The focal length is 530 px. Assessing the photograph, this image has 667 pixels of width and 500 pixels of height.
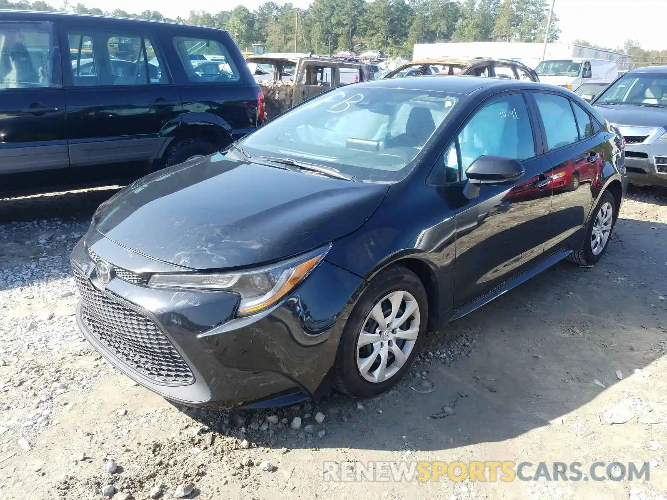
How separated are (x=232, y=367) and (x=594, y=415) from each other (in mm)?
1953

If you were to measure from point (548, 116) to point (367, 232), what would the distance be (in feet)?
7.27

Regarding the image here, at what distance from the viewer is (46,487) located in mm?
2273

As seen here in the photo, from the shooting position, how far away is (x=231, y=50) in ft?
20.3

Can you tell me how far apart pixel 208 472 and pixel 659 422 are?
2.33 metres

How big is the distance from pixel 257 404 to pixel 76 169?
375 cm

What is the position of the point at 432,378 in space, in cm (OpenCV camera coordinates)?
(58, 76, 310)

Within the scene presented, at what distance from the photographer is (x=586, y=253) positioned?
468cm

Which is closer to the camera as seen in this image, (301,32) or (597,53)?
(597,53)

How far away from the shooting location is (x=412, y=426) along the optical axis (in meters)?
2.71

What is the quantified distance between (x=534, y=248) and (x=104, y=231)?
2.84 meters

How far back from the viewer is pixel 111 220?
9.26 feet

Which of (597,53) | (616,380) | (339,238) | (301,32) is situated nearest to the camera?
(339,238)

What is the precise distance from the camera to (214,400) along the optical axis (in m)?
2.33

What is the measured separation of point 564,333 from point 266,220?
7.88 ft

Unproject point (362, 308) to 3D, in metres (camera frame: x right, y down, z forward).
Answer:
(0.14, 0.28, 2.53)

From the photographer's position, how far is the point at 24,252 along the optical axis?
4746 millimetres

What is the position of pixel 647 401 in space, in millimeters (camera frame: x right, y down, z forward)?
(1768, 852, 2979)

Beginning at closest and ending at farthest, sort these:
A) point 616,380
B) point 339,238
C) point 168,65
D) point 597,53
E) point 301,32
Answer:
point 339,238, point 616,380, point 168,65, point 597,53, point 301,32

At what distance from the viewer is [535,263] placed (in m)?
3.93

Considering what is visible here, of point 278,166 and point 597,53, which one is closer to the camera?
point 278,166

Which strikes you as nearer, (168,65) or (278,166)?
(278,166)

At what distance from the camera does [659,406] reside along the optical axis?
9.64ft
